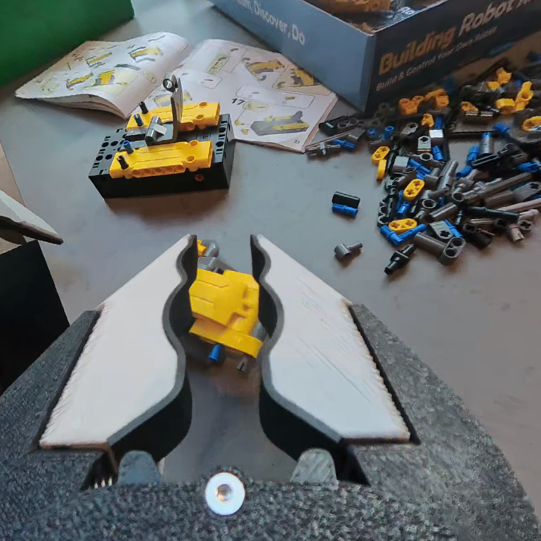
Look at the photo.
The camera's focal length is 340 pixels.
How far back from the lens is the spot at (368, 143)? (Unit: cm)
Around 25.9 cm.
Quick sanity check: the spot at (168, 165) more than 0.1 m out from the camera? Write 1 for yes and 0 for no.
1
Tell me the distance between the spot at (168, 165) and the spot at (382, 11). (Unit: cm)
roughly 27.8 cm
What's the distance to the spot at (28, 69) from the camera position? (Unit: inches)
Its depth is about 16.1 in.
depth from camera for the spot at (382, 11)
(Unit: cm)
Close to 35.0 cm.
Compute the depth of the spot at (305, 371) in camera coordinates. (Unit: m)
0.078 m from the camera.
